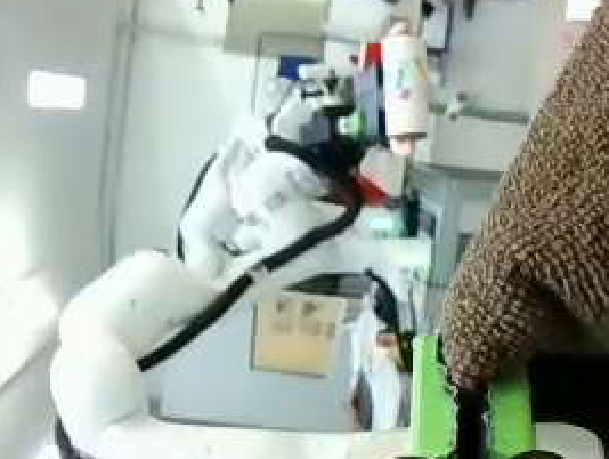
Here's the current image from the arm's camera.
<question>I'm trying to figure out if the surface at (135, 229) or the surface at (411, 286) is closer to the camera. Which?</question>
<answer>The surface at (411, 286), it seems.</answer>
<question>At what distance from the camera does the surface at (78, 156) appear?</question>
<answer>I'd estimate 500cm.</answer>
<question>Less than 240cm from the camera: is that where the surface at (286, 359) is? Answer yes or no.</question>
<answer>no</answer>
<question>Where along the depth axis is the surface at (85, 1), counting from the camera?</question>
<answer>I'd estimate 479cm.</answer>
